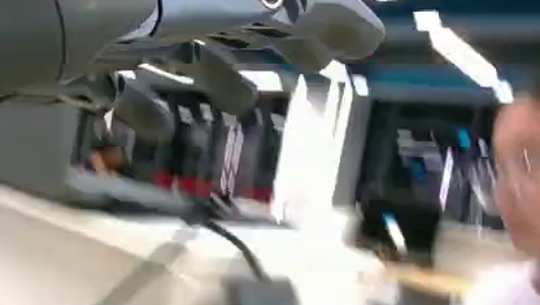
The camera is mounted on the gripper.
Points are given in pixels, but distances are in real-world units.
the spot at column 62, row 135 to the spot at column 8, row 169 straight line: 6.9 cm
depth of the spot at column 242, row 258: 30.9 cm
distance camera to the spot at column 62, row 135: 35.6 cm
